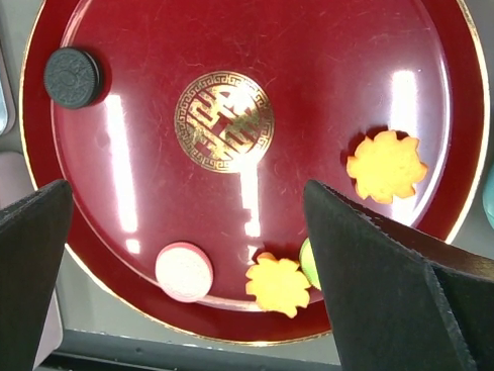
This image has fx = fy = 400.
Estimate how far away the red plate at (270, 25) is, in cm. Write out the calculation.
Physical span ~ 29.9 cm
Opposite edges: (21, 115), (488, 115)
Span in pixels = 488 - 21 = 467 px
Depth = focal length * physical span / span in pixels = 400 * 29.9 / 467 = 25.6 cm
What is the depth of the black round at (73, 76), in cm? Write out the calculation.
Physical span ~ 4.3 cm
Opposite edges: (73, 49), (73, 108)
Span in pixels = 108 - 49 = 59 px
Depth = focal length * physical span / span in pixels = 400 * 4.3 / 59 = 29.2 cm
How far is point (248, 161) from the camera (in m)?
0.27
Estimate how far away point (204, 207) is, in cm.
28.6
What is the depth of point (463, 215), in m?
0.22
